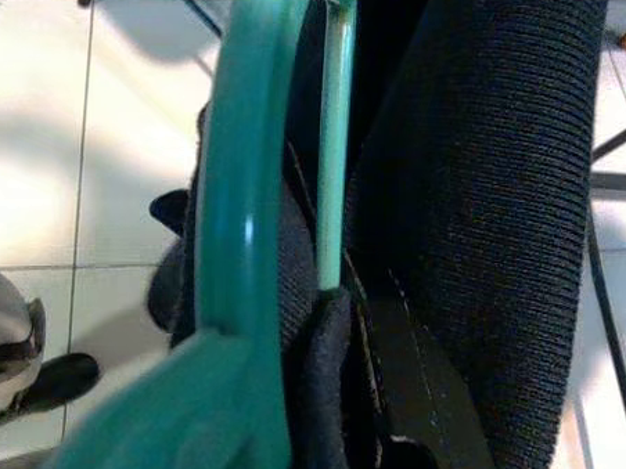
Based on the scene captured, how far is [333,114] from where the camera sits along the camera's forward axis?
92mm

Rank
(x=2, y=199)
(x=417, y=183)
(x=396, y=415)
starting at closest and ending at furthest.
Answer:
(x=396, y=415) < (x=417, y=183) < (x=2, y=199)

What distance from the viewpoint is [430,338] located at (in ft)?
0.270

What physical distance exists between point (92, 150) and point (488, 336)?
92.6cm

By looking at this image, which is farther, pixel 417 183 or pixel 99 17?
pixel 99 17

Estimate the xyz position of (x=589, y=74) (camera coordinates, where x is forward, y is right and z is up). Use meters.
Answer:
(0.090, 0.043, 0.025)

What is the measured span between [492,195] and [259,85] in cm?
4.8

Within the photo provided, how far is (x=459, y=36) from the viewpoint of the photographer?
93mm

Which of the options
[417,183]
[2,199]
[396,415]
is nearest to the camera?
[396,415]

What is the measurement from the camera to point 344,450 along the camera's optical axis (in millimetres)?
66

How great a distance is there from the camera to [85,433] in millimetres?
53

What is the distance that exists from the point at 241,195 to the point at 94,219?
90.2 centimetres

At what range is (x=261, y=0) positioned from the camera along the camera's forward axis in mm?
60

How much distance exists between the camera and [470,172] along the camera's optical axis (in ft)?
0.300

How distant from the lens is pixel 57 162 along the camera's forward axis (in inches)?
35.33

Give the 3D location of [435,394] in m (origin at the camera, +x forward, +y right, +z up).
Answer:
(0.076, 0.016, -0.021)

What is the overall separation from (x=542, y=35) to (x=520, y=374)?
5.3cm

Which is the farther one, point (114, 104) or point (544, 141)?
point (114, 104)

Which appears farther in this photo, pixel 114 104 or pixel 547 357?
pixel 114 104

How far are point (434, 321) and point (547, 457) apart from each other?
26 millimetres

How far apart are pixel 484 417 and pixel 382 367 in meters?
0.027

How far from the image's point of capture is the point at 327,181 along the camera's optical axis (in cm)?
9.0

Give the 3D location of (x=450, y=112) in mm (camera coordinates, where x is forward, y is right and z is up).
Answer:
(94, 23, 20)
